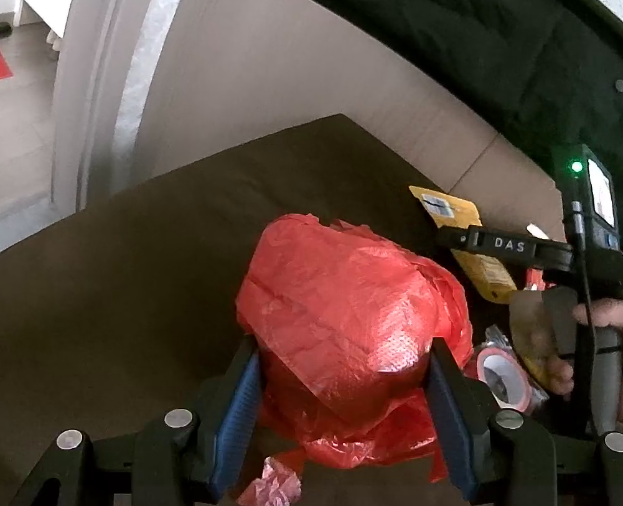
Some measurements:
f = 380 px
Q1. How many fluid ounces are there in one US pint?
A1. There are 16 US fluid ounces in one US pint.

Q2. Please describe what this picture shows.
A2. A black gripper with blue-grey pads is positioned around a bundled red plastic bag on a dark brown surface, with a yellow packet, a roll of tape and a hand holding a device marked "DAS" on the right.

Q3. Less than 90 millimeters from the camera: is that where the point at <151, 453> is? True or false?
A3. true

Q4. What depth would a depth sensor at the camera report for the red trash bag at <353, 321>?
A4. about 100 millimeters

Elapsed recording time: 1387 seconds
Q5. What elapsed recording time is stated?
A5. 1387 seconds

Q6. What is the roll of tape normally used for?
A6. It is normally used for sticking, sealing or binding things together.

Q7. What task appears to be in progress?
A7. Gripping a bundled red plastic bag

